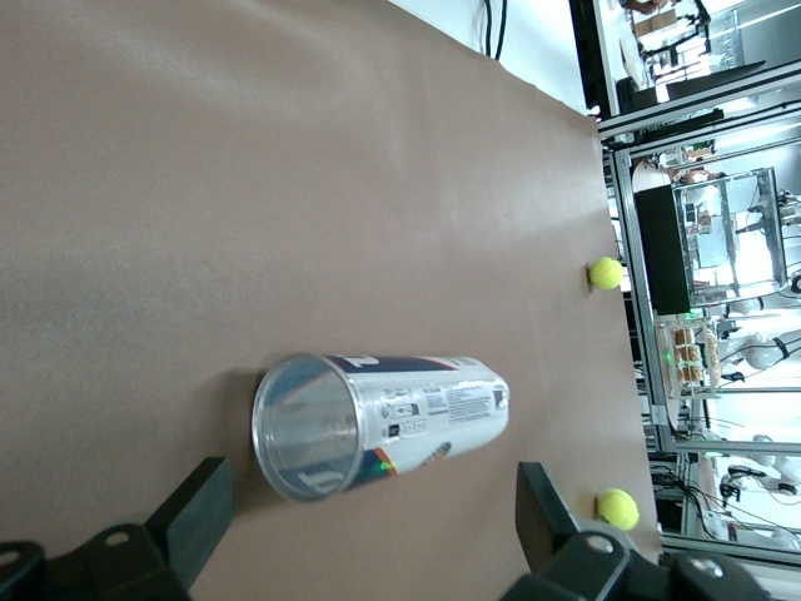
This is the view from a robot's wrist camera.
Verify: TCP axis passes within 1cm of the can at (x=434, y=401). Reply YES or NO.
NO
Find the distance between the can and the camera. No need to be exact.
31cm
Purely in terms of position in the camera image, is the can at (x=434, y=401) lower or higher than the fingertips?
higher
